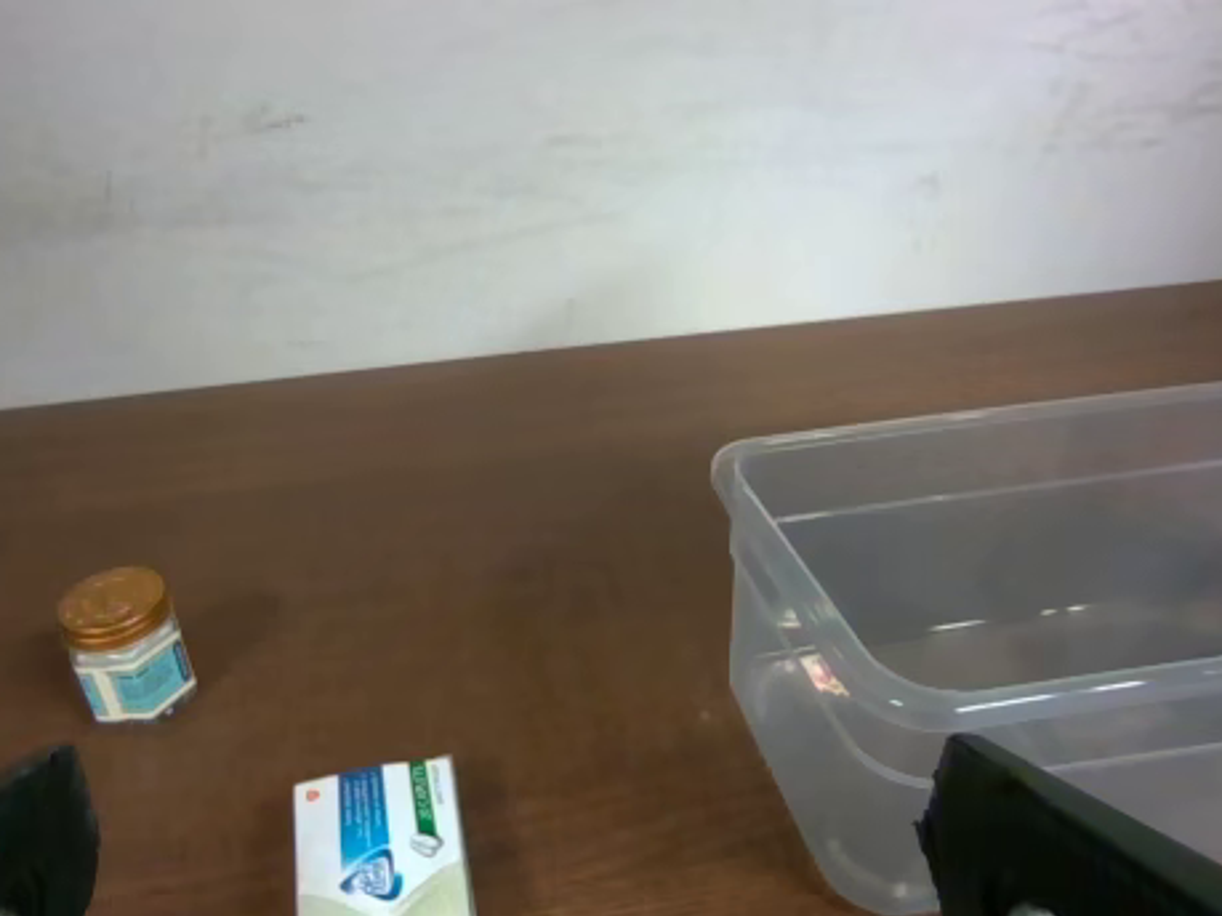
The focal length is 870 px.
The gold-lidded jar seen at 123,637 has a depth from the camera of 31 centimeters.
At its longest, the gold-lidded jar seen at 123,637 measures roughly 6 centimeters.
